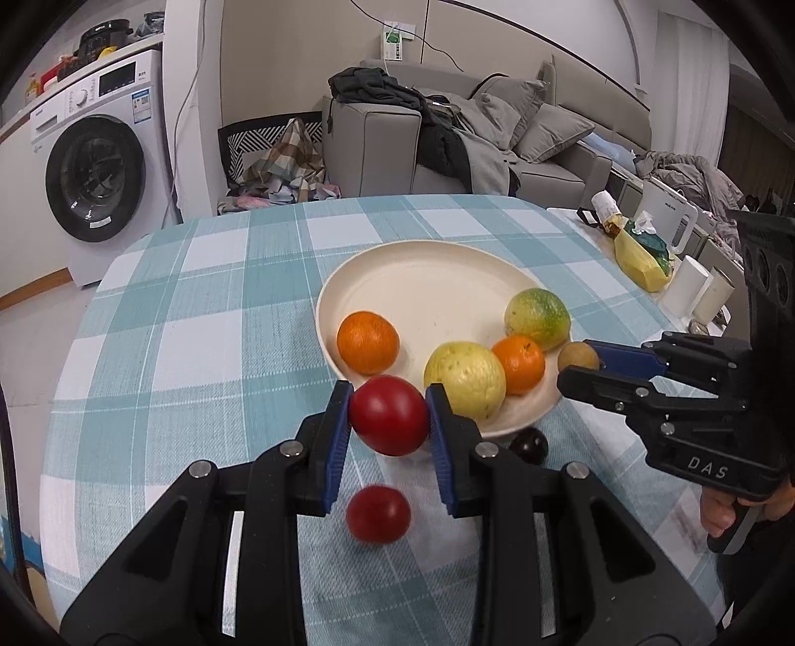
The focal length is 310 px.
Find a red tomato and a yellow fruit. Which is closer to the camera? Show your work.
Red tomato: at (389, 415), depth ≈ 9.8 cm
Yellow fruit: at (465, 380), depth ≈ 15.0 cm
Depths: 9.8 < 15.0
Closer: red tomato
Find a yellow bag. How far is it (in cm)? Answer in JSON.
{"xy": [639, 261], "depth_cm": 48.1}
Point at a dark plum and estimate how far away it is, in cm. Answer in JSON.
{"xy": [529, 446], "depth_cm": 14.9}
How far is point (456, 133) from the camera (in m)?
0.923
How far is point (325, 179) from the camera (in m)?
1.322
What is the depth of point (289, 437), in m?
0.164
